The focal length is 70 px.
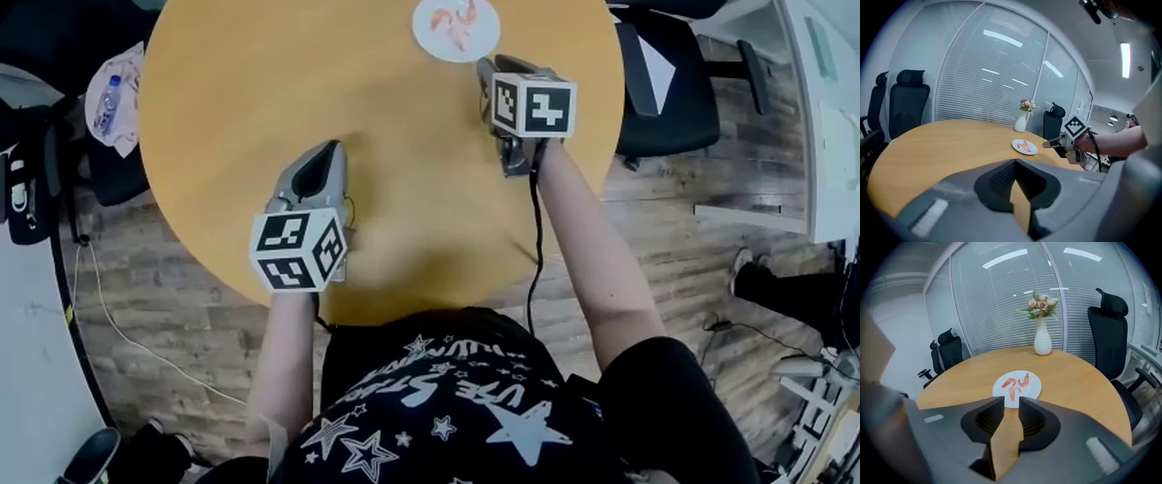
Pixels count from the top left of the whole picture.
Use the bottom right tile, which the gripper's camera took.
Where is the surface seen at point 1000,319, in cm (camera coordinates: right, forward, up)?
(-9.6, 56.6, 37.2)

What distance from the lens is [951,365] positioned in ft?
2.732

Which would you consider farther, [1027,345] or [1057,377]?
[1027,345]

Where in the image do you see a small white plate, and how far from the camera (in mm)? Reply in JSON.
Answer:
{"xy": [1034, 387], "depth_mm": 193}

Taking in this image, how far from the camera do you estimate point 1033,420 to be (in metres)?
0.065

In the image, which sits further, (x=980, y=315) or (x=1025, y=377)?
(x=980, y=315)

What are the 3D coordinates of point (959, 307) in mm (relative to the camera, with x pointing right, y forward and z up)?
(-609, 591, 636)

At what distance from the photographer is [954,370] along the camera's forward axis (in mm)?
448

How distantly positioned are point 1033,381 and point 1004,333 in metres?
0.533

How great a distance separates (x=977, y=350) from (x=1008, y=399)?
810mm

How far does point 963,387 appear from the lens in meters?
0.266

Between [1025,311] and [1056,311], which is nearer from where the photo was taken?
[1025,311]

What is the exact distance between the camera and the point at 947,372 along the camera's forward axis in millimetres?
441

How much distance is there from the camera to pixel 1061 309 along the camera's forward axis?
0.384m

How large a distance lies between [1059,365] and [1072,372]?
67 millimetres

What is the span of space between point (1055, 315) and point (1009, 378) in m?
0.357

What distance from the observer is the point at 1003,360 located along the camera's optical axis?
42.2 centimetres

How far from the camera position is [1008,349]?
58.9 centimetres
